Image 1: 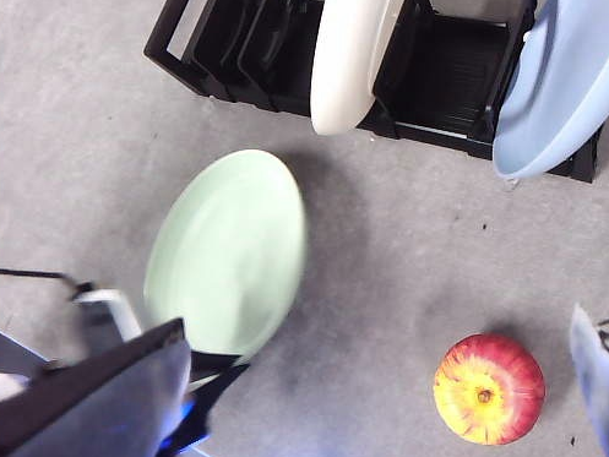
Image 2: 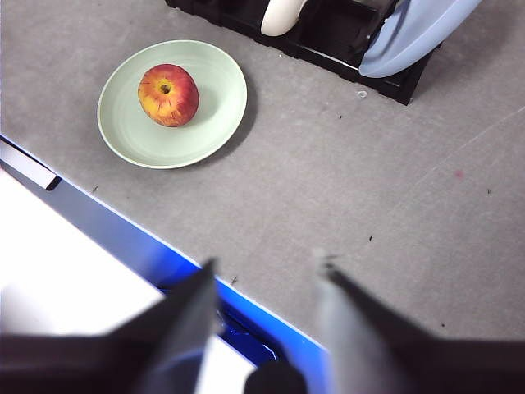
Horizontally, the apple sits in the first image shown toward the right.
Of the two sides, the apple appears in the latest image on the left.
